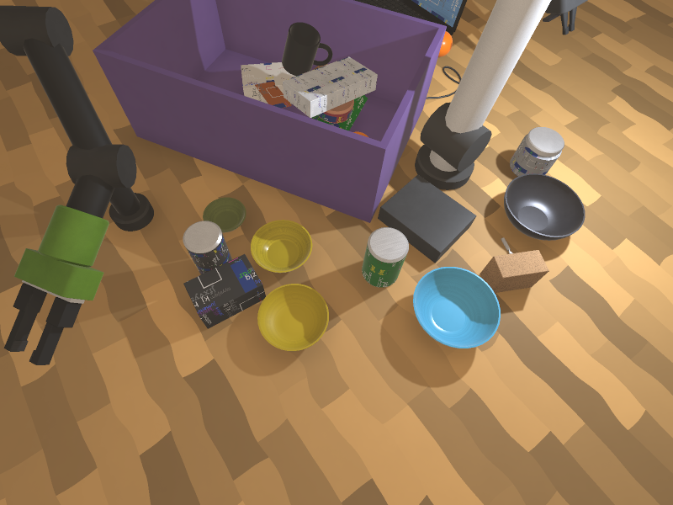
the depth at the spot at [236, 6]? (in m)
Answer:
1.009 m
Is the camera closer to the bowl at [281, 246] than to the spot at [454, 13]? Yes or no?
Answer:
yes
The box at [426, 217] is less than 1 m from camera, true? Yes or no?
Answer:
yes
